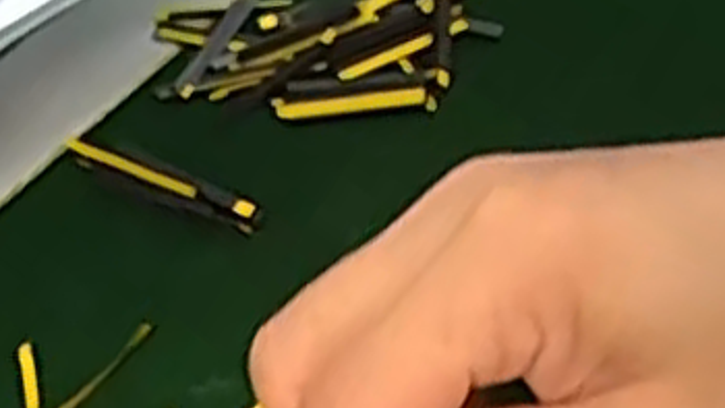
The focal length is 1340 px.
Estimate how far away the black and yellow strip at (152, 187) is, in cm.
34.4
